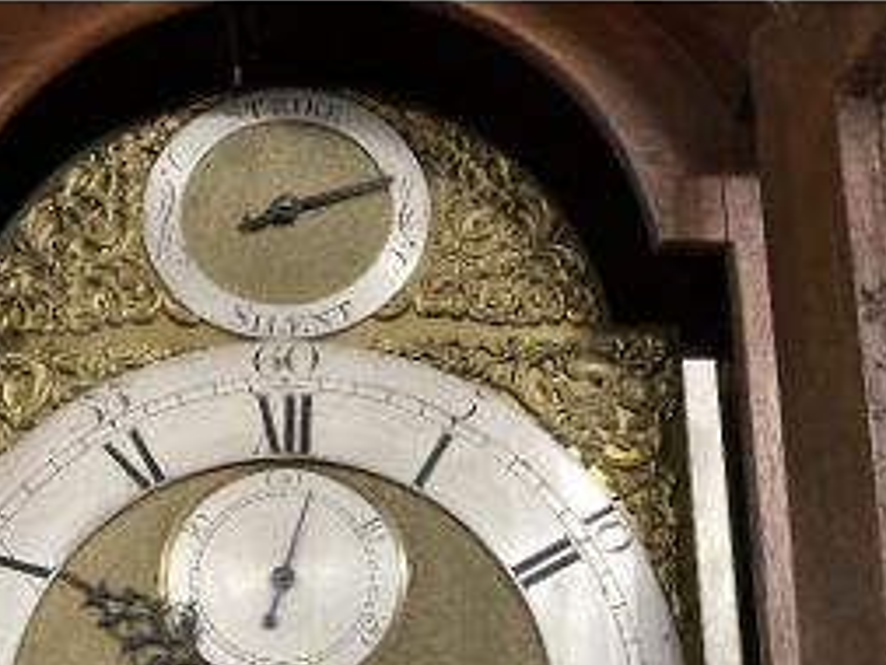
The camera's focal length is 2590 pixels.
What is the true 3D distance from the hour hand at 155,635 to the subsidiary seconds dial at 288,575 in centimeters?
5.5
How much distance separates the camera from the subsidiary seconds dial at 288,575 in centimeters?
97.4
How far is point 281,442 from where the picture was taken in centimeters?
99.4
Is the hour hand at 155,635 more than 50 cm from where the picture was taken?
Yes.
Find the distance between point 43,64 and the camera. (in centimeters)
99.1
